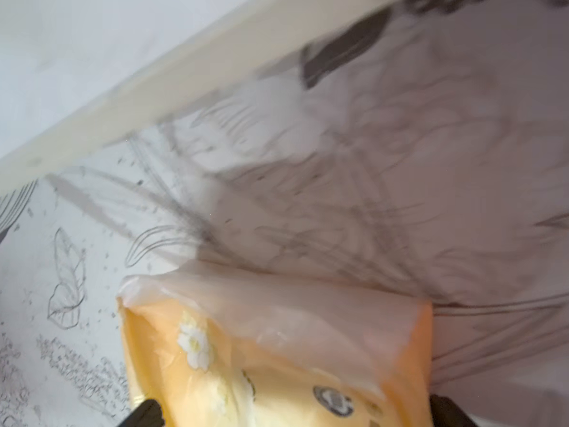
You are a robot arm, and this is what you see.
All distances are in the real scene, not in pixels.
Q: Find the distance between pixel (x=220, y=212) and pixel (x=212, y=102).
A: I'd say 3.9 cm.
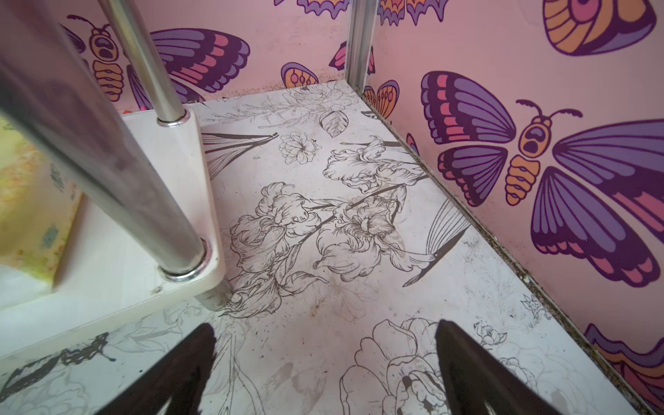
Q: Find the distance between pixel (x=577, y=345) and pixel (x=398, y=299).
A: I'd say 14.1 cm.
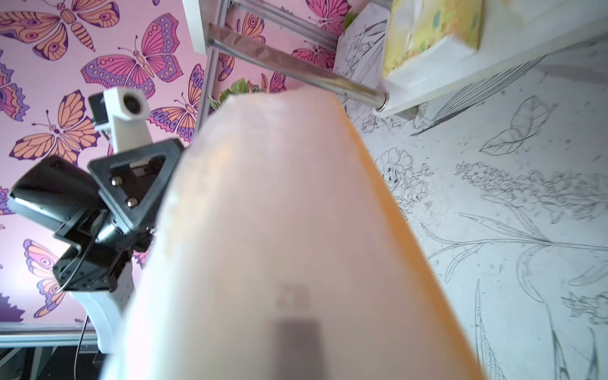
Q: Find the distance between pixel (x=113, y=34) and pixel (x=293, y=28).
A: I'd say 55.0 cm.
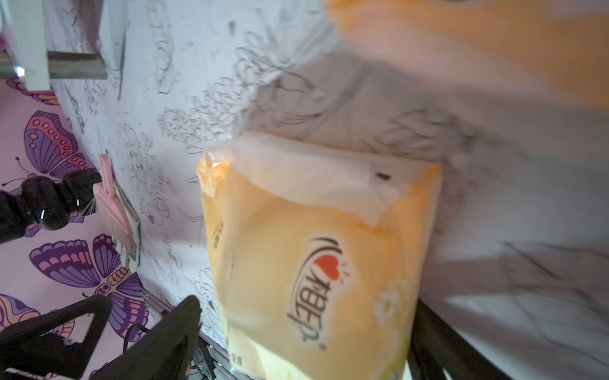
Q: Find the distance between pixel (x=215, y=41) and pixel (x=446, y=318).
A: I'd say 17.7 cm.
